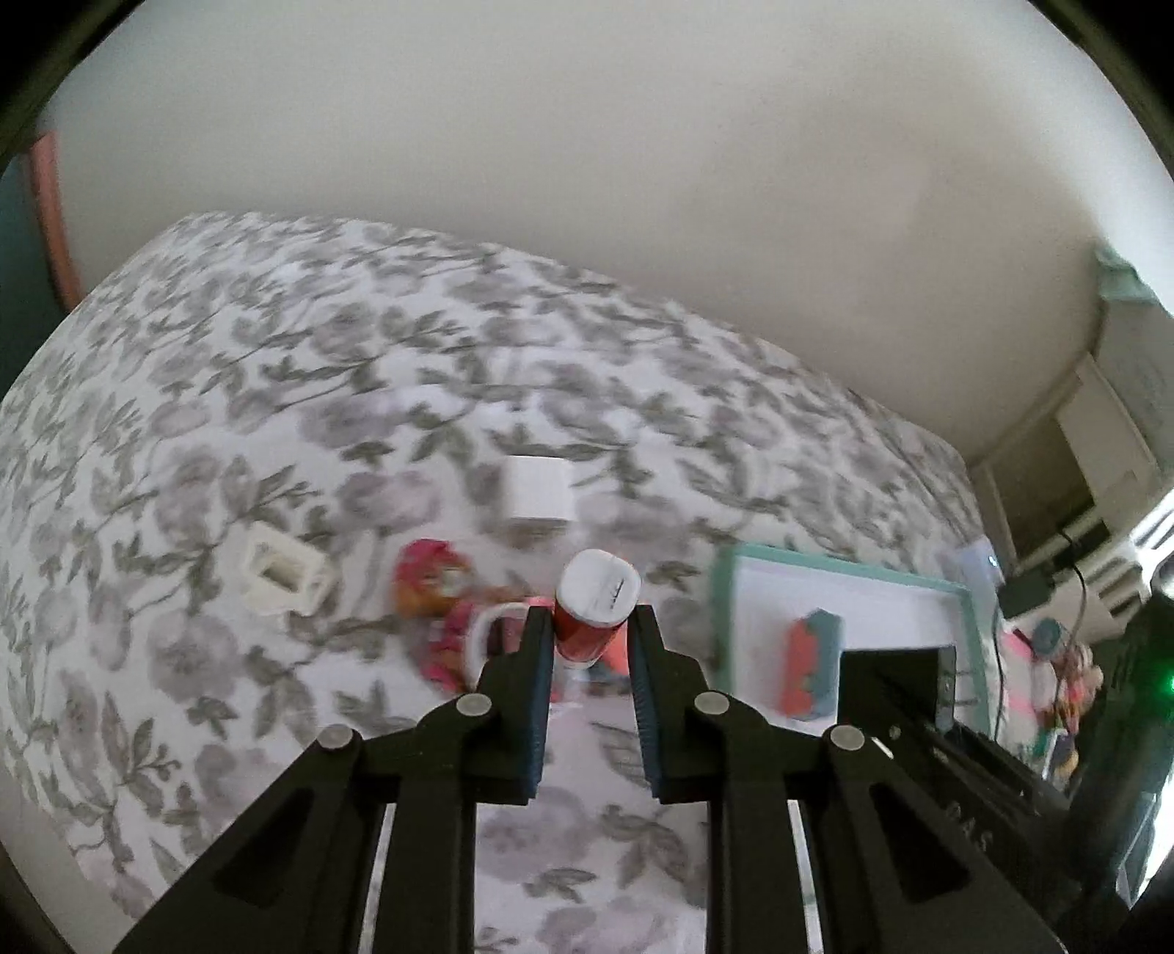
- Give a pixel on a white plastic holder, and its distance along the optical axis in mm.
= (x=282, y=572), 211 mm
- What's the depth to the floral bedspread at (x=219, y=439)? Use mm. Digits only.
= 242
